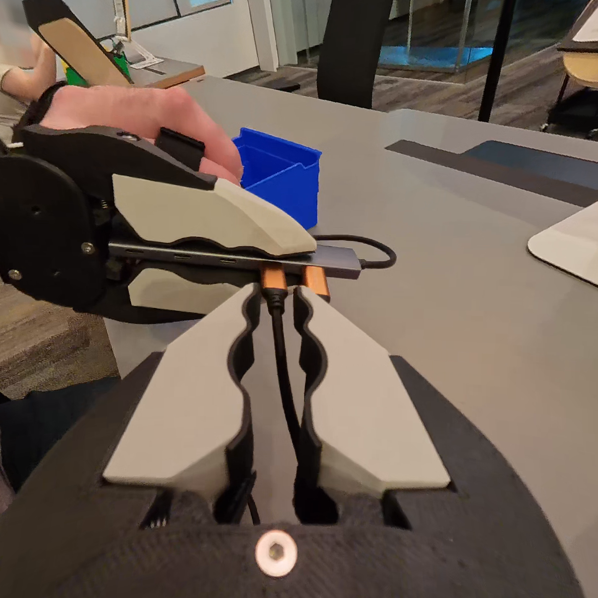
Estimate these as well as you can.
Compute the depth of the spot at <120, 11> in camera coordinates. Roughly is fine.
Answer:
Approx. 1818 mm.
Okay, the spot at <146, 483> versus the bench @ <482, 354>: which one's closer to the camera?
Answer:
The spot at <146, 483>.
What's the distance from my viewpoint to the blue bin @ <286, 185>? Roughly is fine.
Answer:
Approx. 438 mm.
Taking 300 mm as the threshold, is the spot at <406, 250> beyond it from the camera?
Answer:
Yep.
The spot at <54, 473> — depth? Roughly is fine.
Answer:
Approx. 58 mm.
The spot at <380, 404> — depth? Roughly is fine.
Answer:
Approx. 79 mm.
